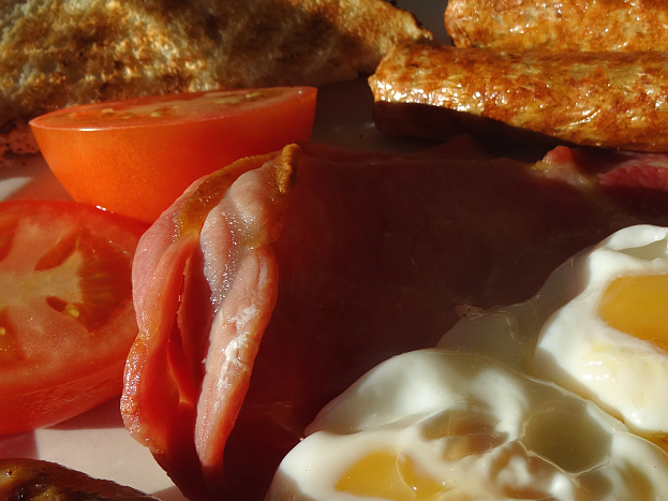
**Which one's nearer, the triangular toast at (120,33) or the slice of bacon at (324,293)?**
That would be the slice of bacon.

